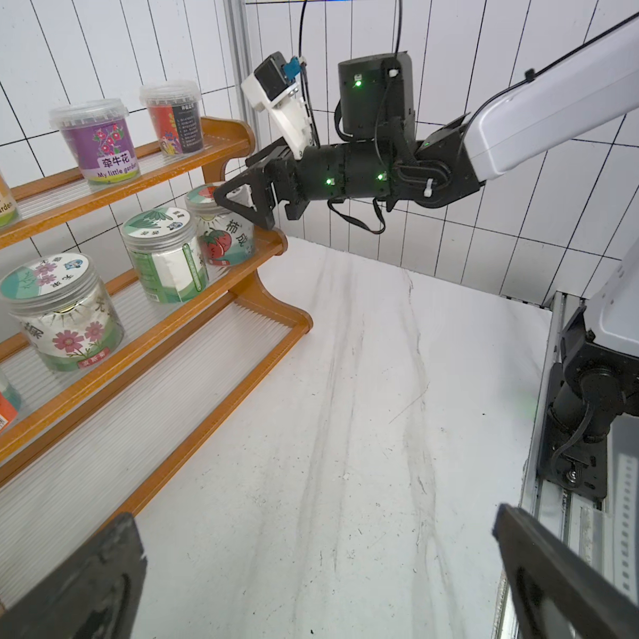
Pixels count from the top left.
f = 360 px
Q1. You're trying to reach the seed jar. Move left or right?
A1. Left.

